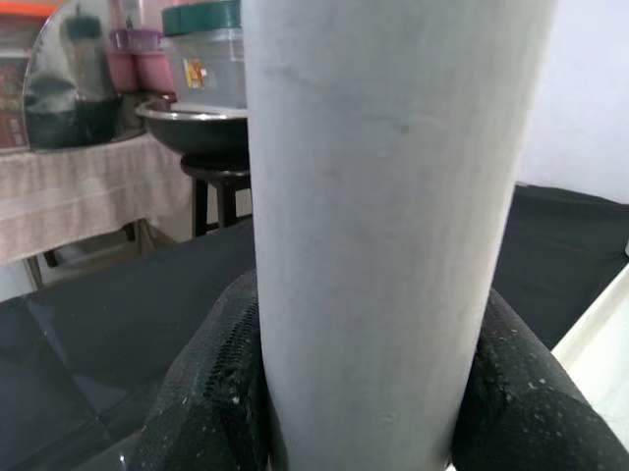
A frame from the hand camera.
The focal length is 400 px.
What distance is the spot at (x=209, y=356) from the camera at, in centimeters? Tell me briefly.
The range from the camera to the spot at (x=209, y=356) is 6.2 cm.
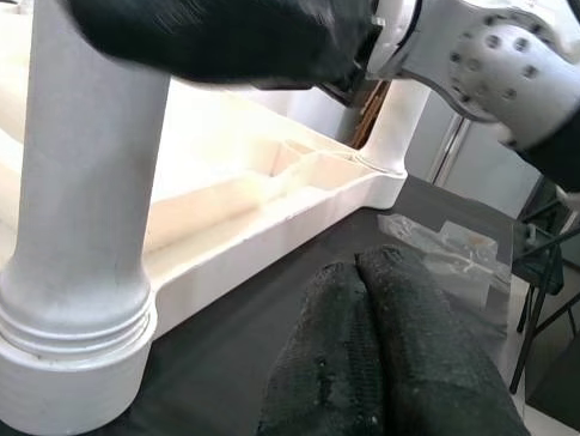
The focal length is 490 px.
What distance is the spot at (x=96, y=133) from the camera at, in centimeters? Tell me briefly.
The range from the camera to the spot at (x=96, y=133) is 15.4 cm.
